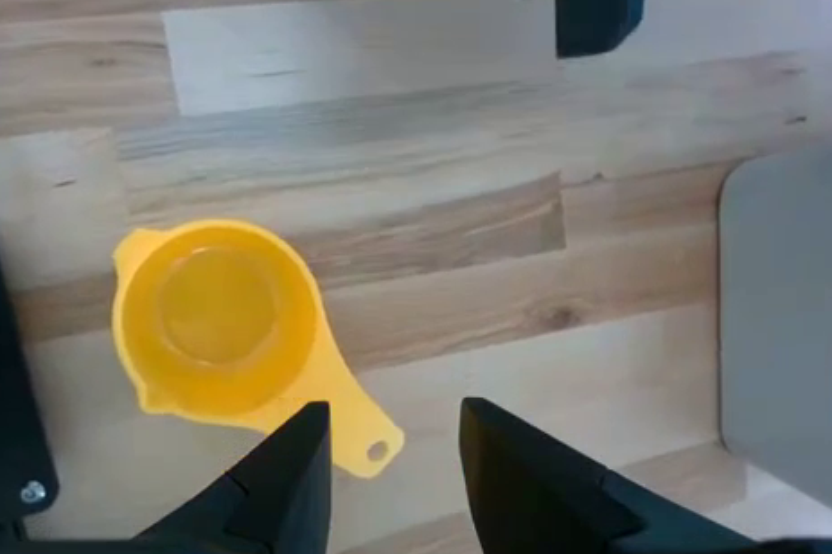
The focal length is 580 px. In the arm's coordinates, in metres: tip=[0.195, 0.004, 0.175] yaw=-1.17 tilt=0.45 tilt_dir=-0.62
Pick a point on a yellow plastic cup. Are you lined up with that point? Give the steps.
Yellow plastic cup: pixel (234, 340)
Spot straight below the gripper: (221, 325)
Gap right in the picture: about 0.006 m
Gap up in the picture: about -0.007 m
Picture right, in the arm's axes = (cos(yaw), sin(yaw)) = (cos(-1.17), sin(-1.17)) = (0.390, -0.921)
Picture up, in the arm's axes = (-sin(yaw), cos(yaw)) = (0.921, 0.390)
Move = gap right * picture right + gap up * picture up = 0.006 * (0.390, -0.921) + (-0.007) * (0.921, 0.390) = (-0.004, -0.008) m
Goal = tip + move = (0.195, 0.004) + (-0.004, -0.008) = (0.191, -0.004) m
Length of the move = sqrt((-0.004)^2 + (-0.008)^2) = 0.009 m
Lined up (within 0.02 m)? 0.009 < 0.02, so yes
